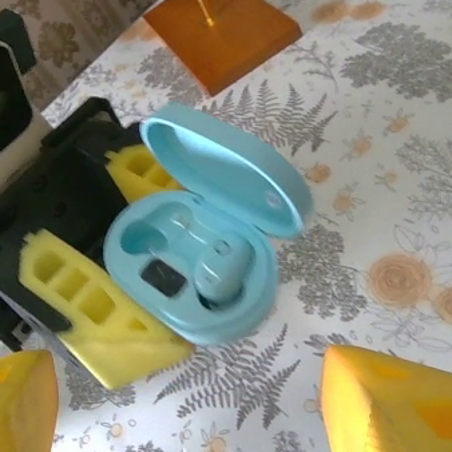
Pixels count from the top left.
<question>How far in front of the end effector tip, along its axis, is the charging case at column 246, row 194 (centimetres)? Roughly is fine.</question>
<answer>8 cm</answer>
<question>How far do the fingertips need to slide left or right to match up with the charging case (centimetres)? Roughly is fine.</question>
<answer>2 cm to the right</answer>
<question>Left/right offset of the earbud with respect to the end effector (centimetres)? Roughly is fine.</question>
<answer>1 cm to the right</answer>
